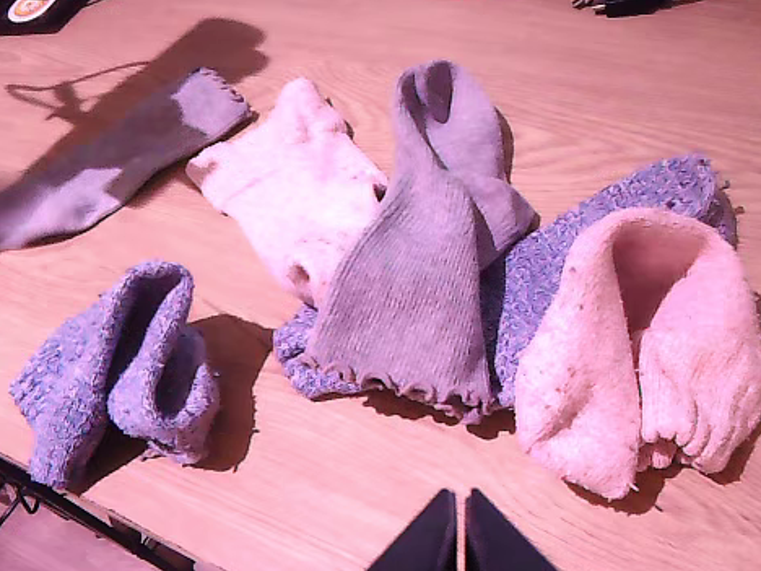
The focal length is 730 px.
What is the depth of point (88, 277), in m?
0.439
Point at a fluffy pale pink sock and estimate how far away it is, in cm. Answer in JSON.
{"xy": [295, 181], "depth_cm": 43.4}
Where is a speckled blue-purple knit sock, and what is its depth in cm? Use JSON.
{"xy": [124, 361], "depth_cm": 33.7}
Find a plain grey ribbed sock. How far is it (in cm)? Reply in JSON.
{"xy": [399, 316], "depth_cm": 31.2}
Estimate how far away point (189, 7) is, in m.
0.604
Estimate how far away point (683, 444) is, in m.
0.270
